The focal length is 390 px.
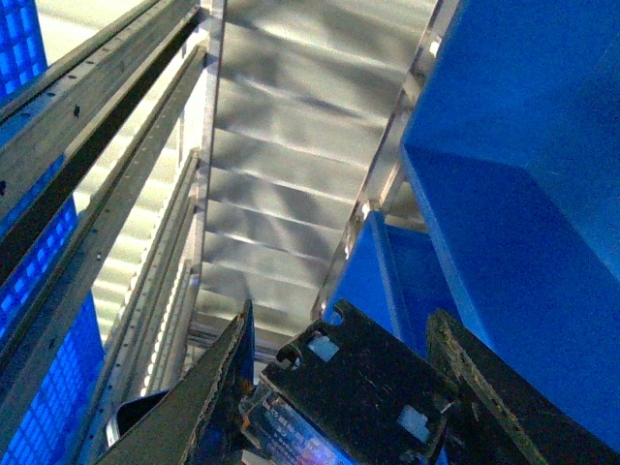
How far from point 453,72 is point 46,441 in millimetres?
625

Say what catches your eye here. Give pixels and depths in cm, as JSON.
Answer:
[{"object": "black block", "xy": [363, 388], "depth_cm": 7.5}]

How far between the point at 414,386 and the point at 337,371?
16 mm

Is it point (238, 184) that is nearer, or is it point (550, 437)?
point (550, 437)

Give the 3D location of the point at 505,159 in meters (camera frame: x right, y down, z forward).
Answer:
(0.241, -0.095, 0.474)

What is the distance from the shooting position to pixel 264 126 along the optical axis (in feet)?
3.37

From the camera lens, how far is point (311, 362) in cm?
7.7

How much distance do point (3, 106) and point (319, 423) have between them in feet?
1.04

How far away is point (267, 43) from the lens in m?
0.90

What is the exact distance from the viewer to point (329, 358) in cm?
7.8

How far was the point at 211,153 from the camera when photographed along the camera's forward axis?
107.2cm

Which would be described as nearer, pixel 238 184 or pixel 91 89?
pixel 91 89

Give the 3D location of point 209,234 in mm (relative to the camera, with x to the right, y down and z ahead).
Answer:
(-330, -4, 1261)

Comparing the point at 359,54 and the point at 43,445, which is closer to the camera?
the point at 43,445

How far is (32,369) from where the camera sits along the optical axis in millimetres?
309

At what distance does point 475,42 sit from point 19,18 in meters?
0.41

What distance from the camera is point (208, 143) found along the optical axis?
1.04 m

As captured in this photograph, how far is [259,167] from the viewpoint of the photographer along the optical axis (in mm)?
1101
